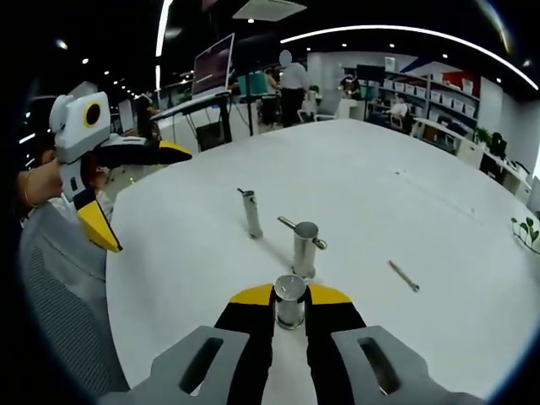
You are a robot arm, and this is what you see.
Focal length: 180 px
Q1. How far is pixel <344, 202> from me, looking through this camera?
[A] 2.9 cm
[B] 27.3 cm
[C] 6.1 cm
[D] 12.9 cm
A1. [B]

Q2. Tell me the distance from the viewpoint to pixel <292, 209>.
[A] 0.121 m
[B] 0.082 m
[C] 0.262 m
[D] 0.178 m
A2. [C]

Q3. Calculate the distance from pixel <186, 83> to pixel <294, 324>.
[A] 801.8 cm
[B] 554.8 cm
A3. [B]

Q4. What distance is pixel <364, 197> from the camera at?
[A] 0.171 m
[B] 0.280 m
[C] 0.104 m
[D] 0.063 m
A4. [B]

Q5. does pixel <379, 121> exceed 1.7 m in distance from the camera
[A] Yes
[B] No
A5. [A]

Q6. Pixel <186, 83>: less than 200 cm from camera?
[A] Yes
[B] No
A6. [B]

